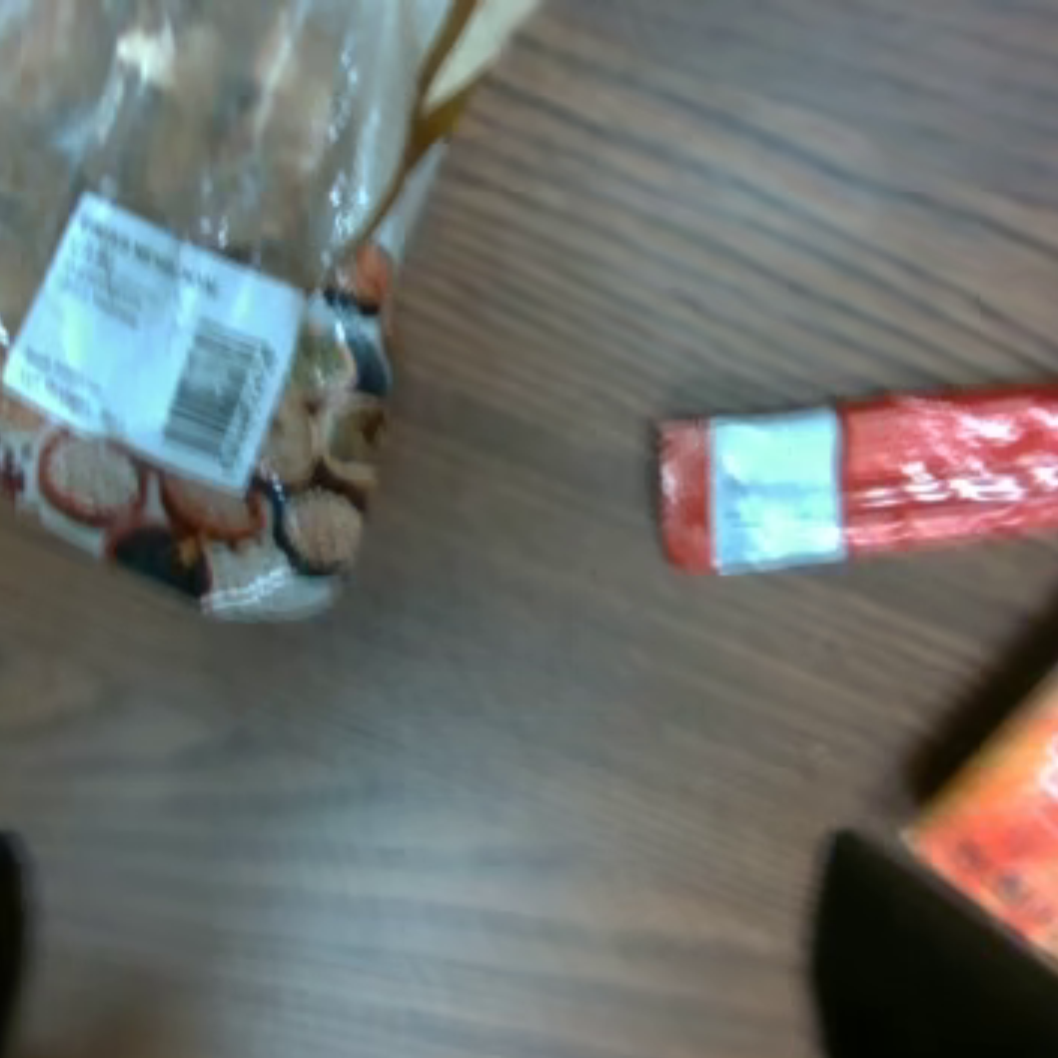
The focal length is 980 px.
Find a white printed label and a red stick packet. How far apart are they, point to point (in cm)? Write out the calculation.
White printed label: pixel (154, 346), depth ≈ 17.5 cm
Red stick packet: pixel (900, 475), depth ≈ 19.1 cm
Difference across the image ≈ 14.4 cm
Depth difference = 19.1 - 17.5 = 1.6 cm
Straight-line distance = √(difference across the image² + depth difference²) = √(14.4² + 1.6²) = 14.5 cm
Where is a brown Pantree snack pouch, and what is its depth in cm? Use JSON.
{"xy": [22, 223], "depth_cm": 17.6}
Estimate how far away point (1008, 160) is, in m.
0.18
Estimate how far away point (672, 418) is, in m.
0.20
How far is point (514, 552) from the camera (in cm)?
21.1
